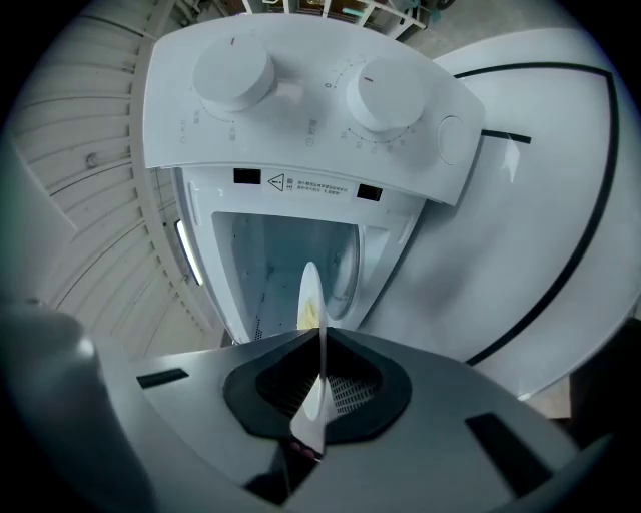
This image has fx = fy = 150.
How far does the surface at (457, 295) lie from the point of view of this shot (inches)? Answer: Roughly 3.8 in from the viewpoint.
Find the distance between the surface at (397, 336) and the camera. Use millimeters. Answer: 163 mm.
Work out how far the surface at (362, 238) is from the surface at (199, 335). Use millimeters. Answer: Just about 4114 mm.
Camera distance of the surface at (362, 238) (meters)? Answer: About 0.177 m.
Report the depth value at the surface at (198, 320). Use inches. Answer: Around 101.1 in.
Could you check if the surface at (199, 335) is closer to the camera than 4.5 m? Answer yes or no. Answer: yes
